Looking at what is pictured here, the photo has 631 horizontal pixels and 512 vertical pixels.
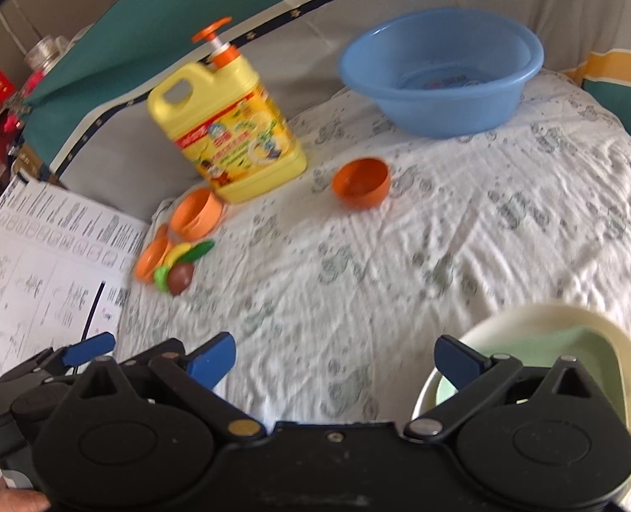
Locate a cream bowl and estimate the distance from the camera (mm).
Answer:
(551, 312), 169 mm

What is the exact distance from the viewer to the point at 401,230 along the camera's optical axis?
305 millimetres

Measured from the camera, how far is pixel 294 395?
0.256 meters

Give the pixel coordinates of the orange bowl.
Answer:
(362, 184)

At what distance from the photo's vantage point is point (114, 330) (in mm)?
507

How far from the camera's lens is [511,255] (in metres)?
0.230

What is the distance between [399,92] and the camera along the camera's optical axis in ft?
0.914

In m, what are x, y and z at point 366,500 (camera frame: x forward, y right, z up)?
(0.037, 0.008, -0.039)

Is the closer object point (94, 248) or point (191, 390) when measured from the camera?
point (191, 390)

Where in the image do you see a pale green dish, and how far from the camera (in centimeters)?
(580,350), 15.0 centimeters

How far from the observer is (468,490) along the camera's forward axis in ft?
0.117

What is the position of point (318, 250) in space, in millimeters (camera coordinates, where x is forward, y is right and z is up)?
(343, 3, 6)

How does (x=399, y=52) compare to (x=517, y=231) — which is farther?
(x=399, y=52)

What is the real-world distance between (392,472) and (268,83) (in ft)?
1.851

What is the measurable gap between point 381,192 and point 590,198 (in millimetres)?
225

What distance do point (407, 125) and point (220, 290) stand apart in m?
0.318

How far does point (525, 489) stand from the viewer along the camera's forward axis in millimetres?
31

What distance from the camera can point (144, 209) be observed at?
0.689m

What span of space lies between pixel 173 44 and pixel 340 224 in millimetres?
461

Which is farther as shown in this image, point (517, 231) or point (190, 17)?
point (190, 17)
